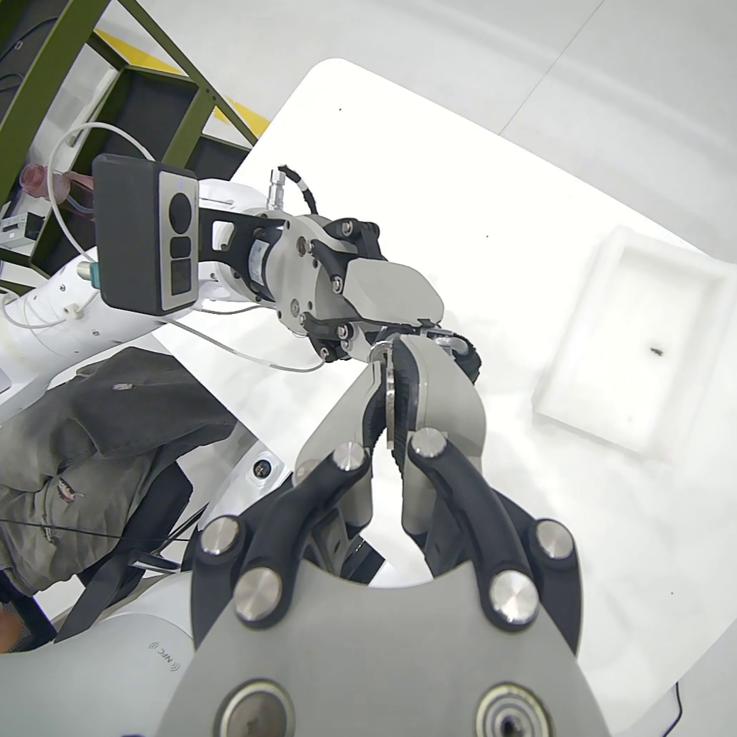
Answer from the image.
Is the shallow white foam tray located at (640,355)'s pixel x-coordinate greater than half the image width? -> yes
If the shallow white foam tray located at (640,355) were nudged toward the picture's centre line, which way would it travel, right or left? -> left
